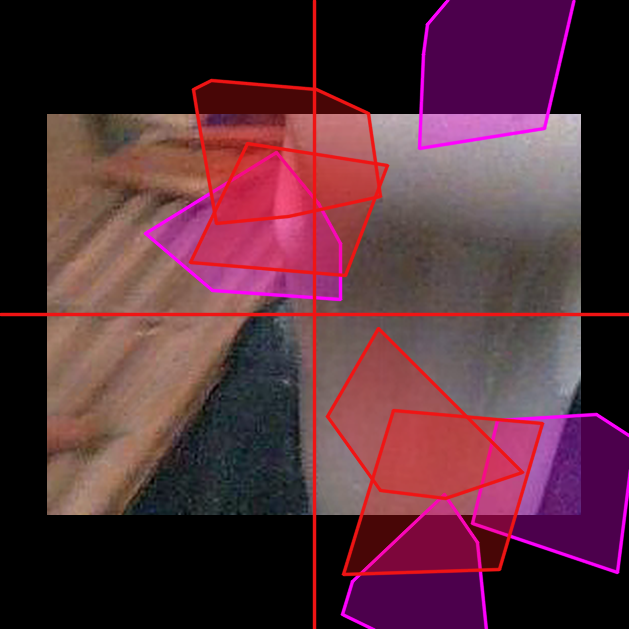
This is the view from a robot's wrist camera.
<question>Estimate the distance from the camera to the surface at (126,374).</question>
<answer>about 69.5 centimetres</answer>
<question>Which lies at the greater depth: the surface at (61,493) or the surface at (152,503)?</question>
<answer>the surface at (61,493)</answer>
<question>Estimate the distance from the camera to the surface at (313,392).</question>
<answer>about 6.1 centimetres</answer>
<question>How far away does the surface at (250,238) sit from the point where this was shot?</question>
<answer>about 76.7 centimetres</answer>
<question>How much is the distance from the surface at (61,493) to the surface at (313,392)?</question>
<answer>about 58.8 centimetres</answer>
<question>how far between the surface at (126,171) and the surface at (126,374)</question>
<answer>about 30.9 centimetres</answer>
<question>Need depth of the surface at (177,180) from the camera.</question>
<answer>about 86.3 centimetres</answer>
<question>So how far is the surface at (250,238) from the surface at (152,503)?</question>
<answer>about 70.7 centimetres</answer>
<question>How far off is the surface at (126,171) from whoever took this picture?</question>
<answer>about 91.7 centimetres</answer>
